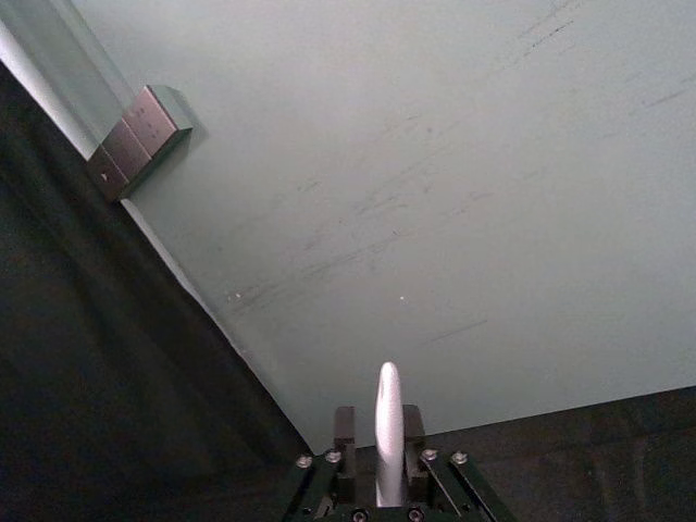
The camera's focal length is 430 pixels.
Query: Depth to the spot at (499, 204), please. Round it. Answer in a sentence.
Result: The camera sees the spot at (499, 204) at a depth of 0.60 metres.
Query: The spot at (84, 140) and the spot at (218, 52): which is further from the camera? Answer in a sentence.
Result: Between the spot at (84, 140) and the spot at (218, 52), the greater distance from the camera belongs to the spot at (84, 140).
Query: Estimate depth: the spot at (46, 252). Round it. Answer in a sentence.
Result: The estimated depth of the spot at (46, 252) from the camera is 0.81 metres.
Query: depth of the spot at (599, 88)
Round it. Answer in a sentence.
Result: The camera is separated from the spot at (599, 88) by 0.50 metres.
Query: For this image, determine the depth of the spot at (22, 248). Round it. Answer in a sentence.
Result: The distance from the camera to the spot at (22, 248) is 0.79 metres.
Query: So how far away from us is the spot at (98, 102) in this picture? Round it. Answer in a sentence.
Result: The estimated depth of the spot at (98, 102) from the camera is 0.81 metres.
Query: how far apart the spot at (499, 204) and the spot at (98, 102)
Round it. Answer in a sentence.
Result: The distance separating the spot at (499, 204) and the spot at (98, 102) is roughly 0.76 metres.
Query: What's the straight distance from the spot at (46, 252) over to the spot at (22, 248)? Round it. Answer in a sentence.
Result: Going straight from the spot at (46, 252) to the spot at (22, 248) covers 0.04 metres.
